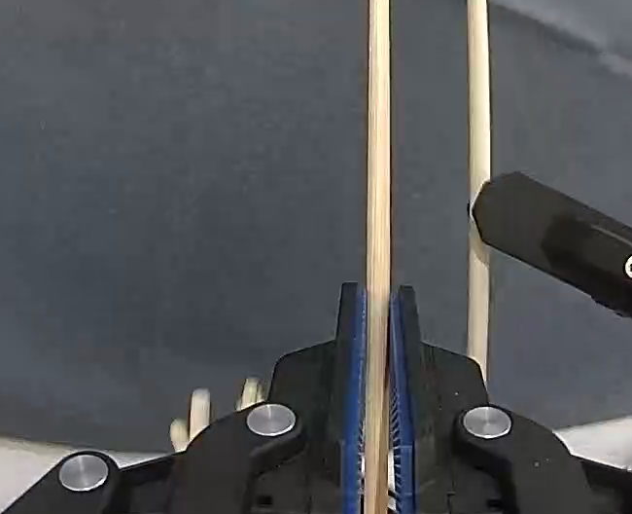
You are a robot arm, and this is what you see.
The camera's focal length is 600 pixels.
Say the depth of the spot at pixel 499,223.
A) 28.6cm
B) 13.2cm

B) 13.2cm

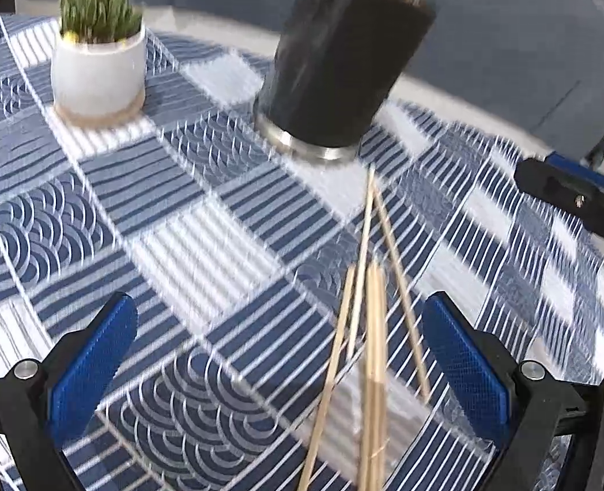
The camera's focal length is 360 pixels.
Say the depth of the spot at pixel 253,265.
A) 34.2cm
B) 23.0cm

B) 23.0cm

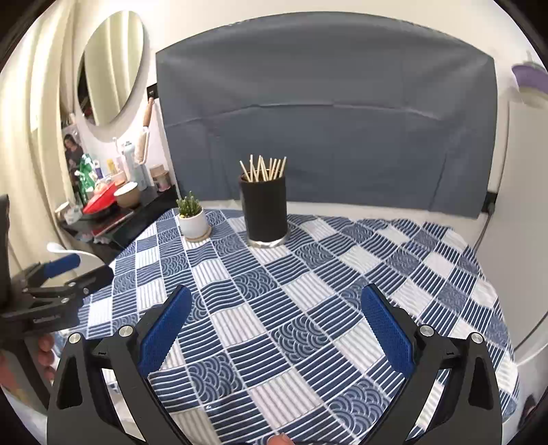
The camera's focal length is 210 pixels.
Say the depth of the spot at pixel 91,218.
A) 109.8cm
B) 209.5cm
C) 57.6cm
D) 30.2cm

C) 57.6cm

